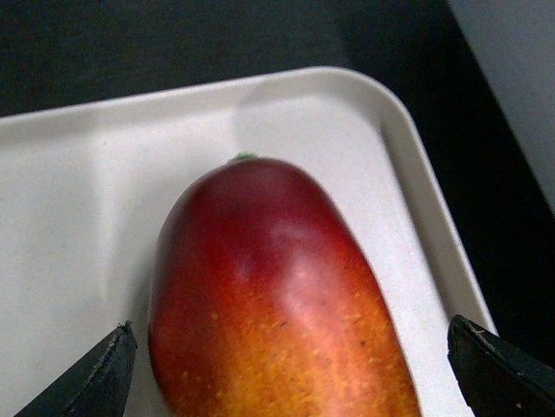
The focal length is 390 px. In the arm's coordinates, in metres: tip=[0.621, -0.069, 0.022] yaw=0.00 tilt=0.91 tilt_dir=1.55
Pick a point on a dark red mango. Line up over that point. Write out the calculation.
Dark red mango: pixel (279, 329)
Going straight down, the gripper lands at: (288, 329)
Error right in the image ≈ -0.004 m
Error up in the image ≈ -0.003 m
Image right, in the arm's axes = (cos(yaw), sin(yaw)) = (cos(0.00), sin(0.00)) = (1.000, 0.000)
Image up, in the arm's axes = (-sin(yaw), cos(yaw)) = (0.000, 1.000)
Move = error right × image right + error up × image up = -0.004 × (1.000, 0.000) + (-0.003) × (0.000, 1.000) = (-0.004, -0.003) m
New position = tip + move = (0.621, -0.069) + (-0.004, -0.003) = (0.617, -0.072) m
Distance to move = √((-0.004)² + (-0.003)²) = 0.005 m
Lined up already (within 0.02 m)? 0.005 < 0.02, so yes
